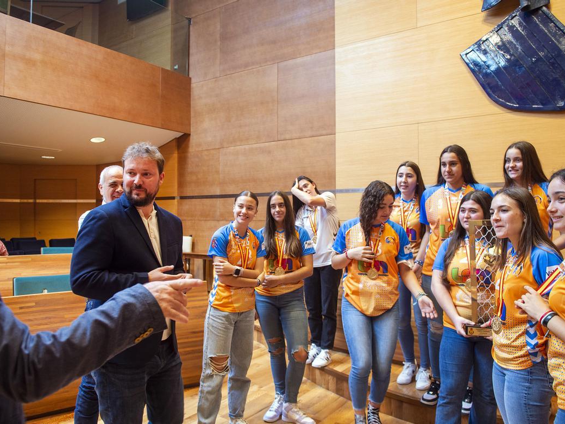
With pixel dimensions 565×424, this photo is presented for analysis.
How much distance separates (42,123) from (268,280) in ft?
15.5

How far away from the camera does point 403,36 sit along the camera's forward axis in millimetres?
4251

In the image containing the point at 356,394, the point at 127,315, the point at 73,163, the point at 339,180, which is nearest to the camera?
the point at 127,315

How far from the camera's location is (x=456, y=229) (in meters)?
2.18

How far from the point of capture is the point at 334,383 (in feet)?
10.8

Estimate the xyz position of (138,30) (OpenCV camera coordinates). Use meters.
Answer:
(-2.22, -2.81, 6.09)

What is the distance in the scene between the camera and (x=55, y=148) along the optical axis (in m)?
7.14

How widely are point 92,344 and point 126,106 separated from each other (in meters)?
5.62

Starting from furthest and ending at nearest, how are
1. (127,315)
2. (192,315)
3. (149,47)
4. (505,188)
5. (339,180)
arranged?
(149,47) > (339,180) > (192,315) > (505,188) > (127,315)

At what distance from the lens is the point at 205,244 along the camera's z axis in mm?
6229

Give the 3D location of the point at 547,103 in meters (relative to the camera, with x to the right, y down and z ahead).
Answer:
(2.34, -0.96, 3.43)

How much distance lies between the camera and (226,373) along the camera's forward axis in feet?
8.07

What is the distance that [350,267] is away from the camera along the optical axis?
8.26 ft

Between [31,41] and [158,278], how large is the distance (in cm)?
487

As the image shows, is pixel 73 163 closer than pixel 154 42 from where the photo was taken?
No

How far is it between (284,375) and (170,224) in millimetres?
1584

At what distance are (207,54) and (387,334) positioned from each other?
529 cm

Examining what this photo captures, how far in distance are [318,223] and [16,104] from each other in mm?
4116

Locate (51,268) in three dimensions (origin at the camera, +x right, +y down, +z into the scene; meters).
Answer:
(-2.69, 0.66, 4.62)

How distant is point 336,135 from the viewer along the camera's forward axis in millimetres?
4776

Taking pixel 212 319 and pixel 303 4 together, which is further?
pixel 303 4

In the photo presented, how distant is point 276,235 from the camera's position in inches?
115

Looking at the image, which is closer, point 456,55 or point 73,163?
point 456,55
